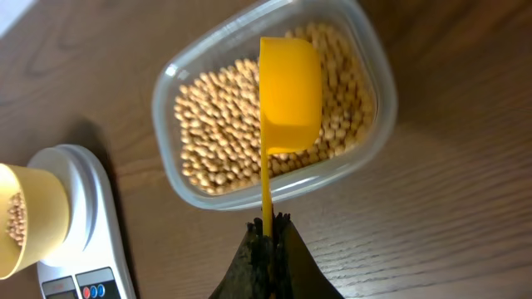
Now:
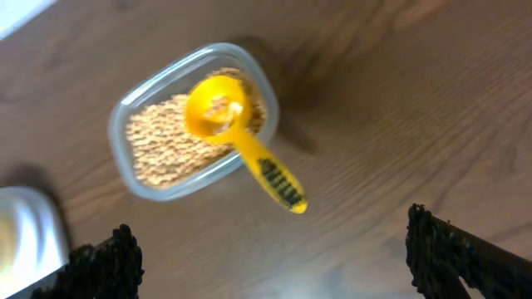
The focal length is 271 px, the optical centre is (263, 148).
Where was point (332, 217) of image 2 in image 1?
[443, 266]
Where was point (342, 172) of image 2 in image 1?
[475, 205]
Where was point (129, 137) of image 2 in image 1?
[177, 115]
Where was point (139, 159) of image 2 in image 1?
[186, 146]
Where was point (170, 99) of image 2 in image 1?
[233, 65]
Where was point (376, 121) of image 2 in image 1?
out of view
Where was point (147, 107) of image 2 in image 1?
[202, 75]
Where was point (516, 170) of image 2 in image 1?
out of view
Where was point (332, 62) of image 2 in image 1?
[494, 21]
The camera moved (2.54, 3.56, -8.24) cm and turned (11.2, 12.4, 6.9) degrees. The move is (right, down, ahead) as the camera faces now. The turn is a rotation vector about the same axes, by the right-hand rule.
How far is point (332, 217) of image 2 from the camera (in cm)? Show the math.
In image 1: (443, 266)
Lens distortion: small
With the camera's turn undone = (443, 266) rotated by (-11.2, -12.4, -6.9) degrees = (396, 297)
Disparity in y = 297 − 217 = 80 px
Pixels from centre = 297 − 148 = 149 px
Depth = (focal length × move down − pixels from centre × move ahead) / disparity = (271 × 3.56 − 149 × (-8.24)) / 80 = (964.76 − (-1227.76)) / 80 = 2192.52 / 80 = 27.4 cm
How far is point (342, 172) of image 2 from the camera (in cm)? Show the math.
In image 1: (475, 205)
Lens distortion: small
With the camera's turn undone = (475, 205) rotated by (-11.2, -12.4, -6.9) degrees = (408, 231)
Disparity in x = 408 − 342 = 66 px
Pixels from centre = 408 − 263 = 145 px
Depth = (focal length × move right − pixels from centre × move ahead) / disparity = (271 × 2.54 − 145 × (-8.24)) / 66 = (688.34 − (-1194.8)) / 66 = 1883.14 / 66 = 28.5 cm
